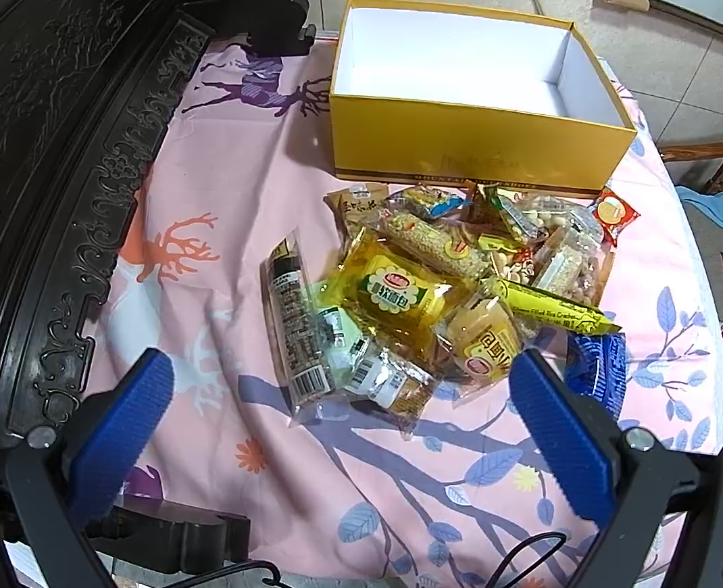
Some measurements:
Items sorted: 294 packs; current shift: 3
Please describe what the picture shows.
A pile of assorted packaged snacks lies on a patterned cloth in front of an open, empty box, with two gripper fingers reaching in from the lower edge.
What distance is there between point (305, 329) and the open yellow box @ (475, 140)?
About 24.3 cm
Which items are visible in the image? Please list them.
Packaged snacks, an open box, a patterned cloth, dark carved furniture, gripper fingers
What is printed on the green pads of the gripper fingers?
The pads are blue, not green, and no print is visible.
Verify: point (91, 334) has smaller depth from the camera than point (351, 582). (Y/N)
N
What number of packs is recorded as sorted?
294 packs
